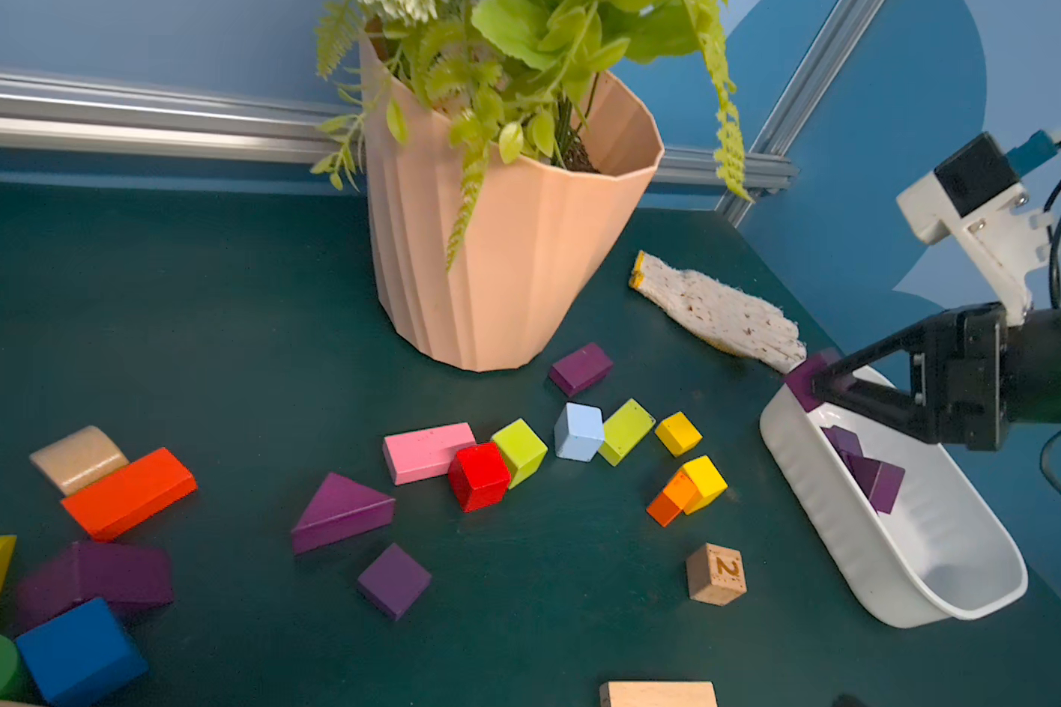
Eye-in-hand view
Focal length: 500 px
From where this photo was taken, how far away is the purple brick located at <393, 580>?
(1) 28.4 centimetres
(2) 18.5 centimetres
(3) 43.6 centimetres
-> (1)
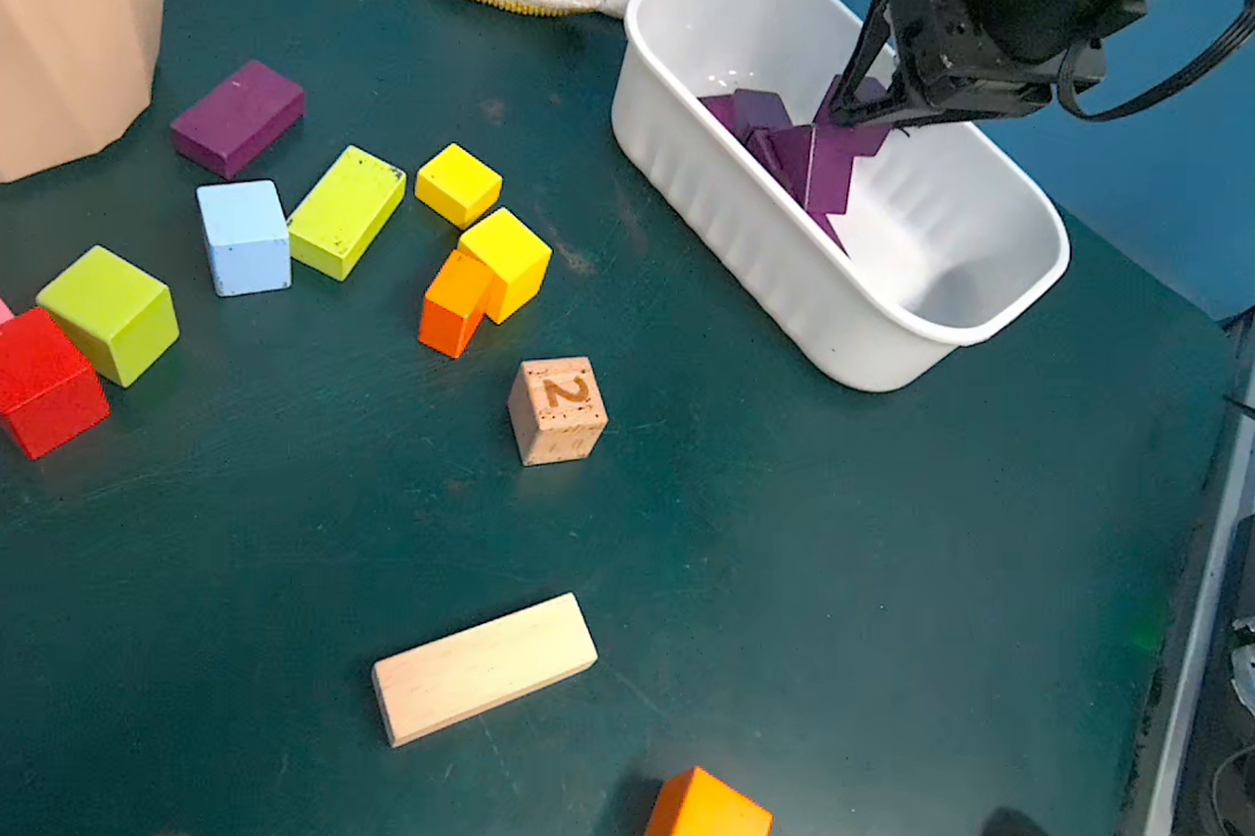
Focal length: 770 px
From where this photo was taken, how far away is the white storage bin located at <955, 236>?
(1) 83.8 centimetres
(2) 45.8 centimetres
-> (2)
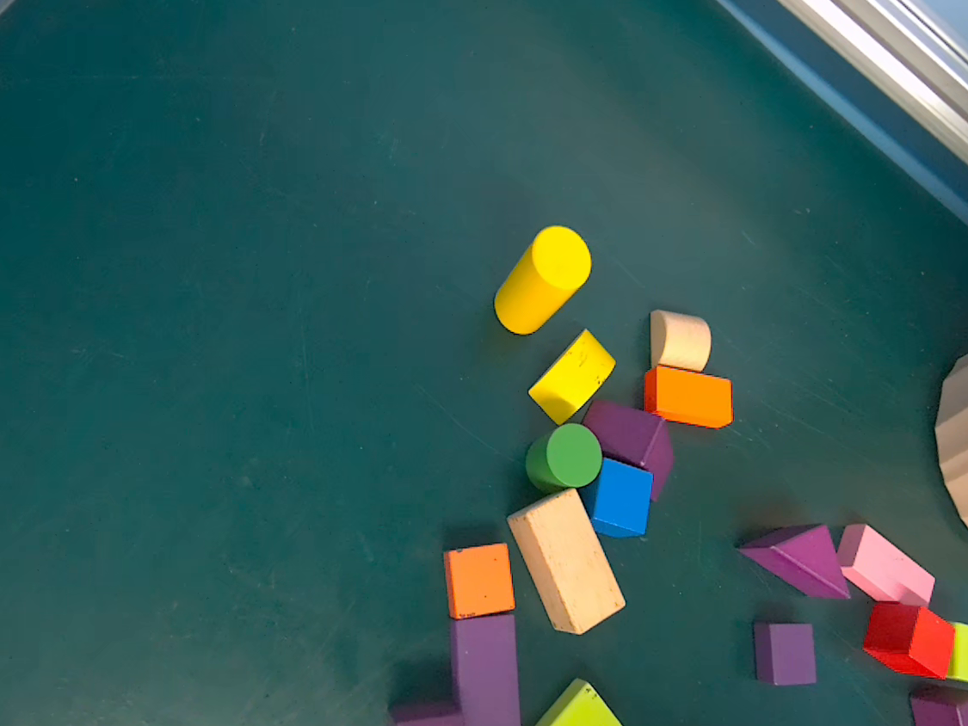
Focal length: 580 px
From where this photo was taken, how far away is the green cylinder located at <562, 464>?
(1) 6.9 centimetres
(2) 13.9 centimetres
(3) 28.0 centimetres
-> (3)
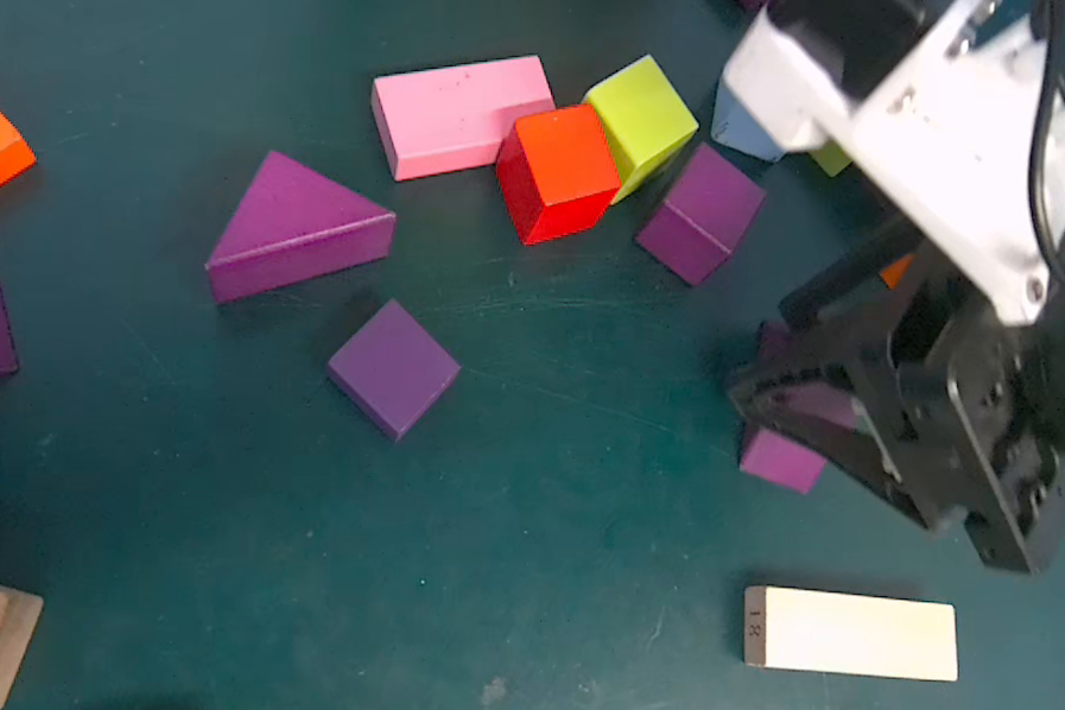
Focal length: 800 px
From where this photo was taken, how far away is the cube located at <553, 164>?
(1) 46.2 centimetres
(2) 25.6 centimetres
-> (2)
